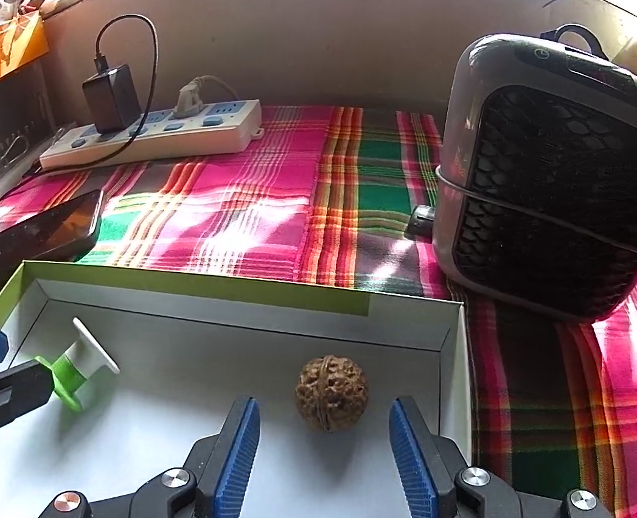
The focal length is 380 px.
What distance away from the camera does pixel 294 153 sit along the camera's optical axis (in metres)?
0.31

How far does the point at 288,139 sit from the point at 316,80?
0.459 ft

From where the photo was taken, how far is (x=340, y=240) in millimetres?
225

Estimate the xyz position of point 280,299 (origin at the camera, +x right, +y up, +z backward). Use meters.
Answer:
(-0.016, -0.017, -0.156)

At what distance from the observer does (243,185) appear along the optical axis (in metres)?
0.27

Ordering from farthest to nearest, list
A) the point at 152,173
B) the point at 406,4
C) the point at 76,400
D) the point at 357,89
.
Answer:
1. the point at 357,89
2. the point at 406,4
3. the point at 152,173
4. the point at 76,400

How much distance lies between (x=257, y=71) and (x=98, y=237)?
0.30 meters

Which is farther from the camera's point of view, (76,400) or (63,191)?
(63,191)

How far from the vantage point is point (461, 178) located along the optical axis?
152mm

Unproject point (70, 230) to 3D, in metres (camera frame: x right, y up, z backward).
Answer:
(-0.185, 0.028, -0.237)

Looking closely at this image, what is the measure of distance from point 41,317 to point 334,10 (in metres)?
0.41

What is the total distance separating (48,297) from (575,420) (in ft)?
1.01

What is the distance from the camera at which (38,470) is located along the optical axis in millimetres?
119

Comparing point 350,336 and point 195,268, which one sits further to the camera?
point 195,268

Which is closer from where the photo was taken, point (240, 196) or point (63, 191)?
point (240, 196)

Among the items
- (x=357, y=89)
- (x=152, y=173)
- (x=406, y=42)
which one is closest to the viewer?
(x=152, y=173)

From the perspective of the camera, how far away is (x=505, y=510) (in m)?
0.06

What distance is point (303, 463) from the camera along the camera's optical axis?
0.13 meters

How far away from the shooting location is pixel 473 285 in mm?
178

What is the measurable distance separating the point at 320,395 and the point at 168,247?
5.84 inches

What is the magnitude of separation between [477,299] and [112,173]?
33.6 cm

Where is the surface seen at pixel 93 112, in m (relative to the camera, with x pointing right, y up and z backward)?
(-0.230, 0.160, -0.319)

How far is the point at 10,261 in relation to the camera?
0.22 meters
